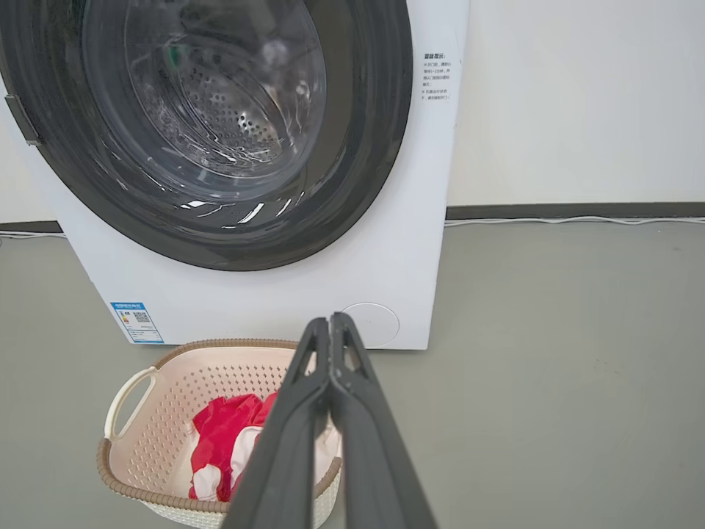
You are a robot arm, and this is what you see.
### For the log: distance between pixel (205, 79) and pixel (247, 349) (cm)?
39.3

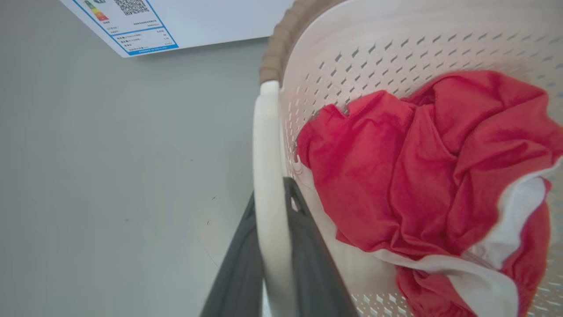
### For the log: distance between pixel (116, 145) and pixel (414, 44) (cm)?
31.4

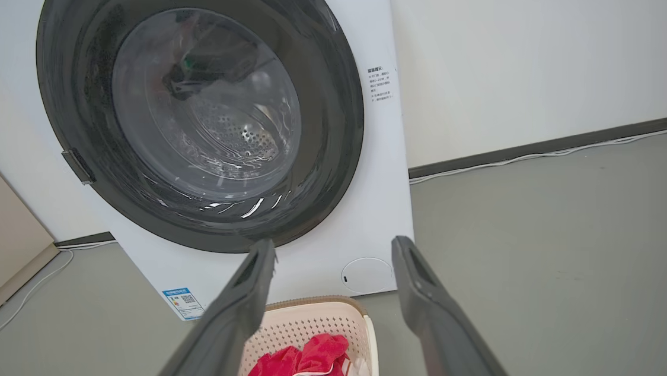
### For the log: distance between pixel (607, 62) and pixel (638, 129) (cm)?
28.0

